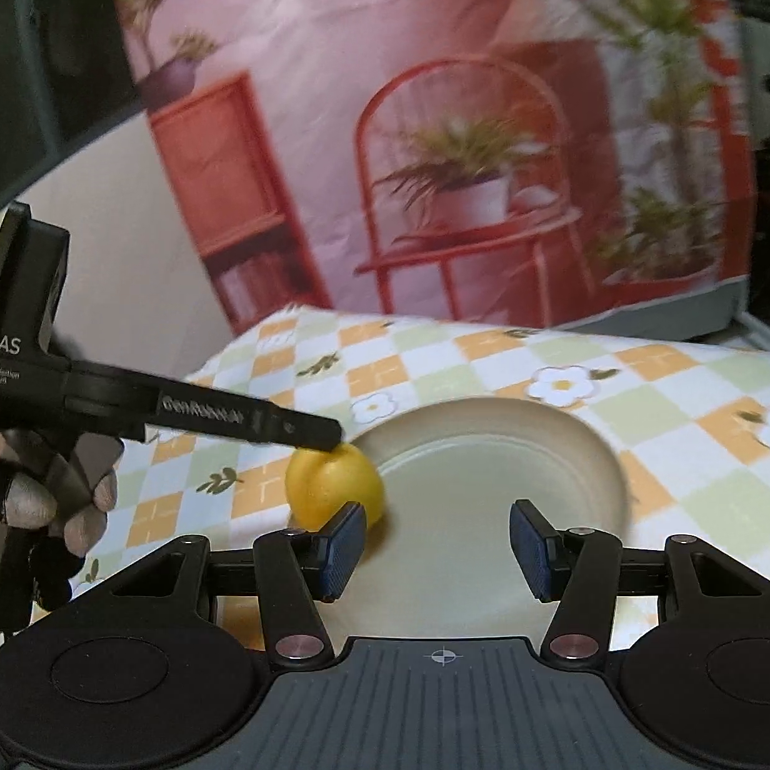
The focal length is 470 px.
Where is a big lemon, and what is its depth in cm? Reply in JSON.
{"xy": [322, 481], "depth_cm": 24.4}
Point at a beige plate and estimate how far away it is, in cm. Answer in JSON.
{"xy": [436, 571], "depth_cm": 23.9}
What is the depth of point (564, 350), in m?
0.396
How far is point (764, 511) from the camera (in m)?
0.208
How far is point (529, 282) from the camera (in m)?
0.927
